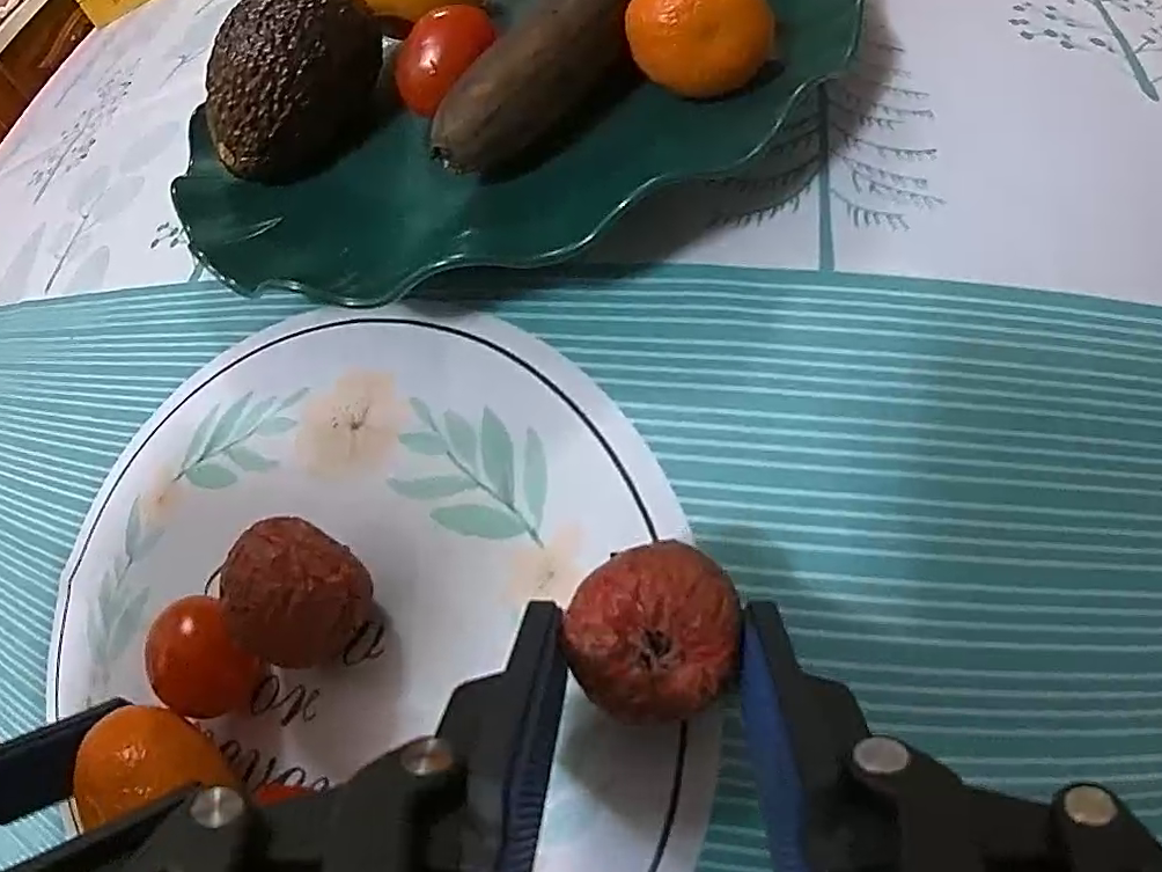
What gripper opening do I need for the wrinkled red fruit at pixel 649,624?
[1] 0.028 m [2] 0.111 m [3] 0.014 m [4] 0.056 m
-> [1] 0.028 m
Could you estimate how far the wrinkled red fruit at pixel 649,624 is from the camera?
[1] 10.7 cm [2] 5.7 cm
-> [1] 10.7 cm
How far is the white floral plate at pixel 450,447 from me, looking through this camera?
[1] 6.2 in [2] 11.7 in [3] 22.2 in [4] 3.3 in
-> [1] 6.2 in
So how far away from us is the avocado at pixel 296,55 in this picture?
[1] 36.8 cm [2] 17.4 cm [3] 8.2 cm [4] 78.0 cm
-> [2] 17.4 cm
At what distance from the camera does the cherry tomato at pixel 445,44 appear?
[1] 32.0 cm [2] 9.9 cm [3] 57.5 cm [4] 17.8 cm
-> [4] 17.8 cm
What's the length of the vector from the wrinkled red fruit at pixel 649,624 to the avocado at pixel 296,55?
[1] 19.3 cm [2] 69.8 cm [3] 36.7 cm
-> [1] 19.3 cm
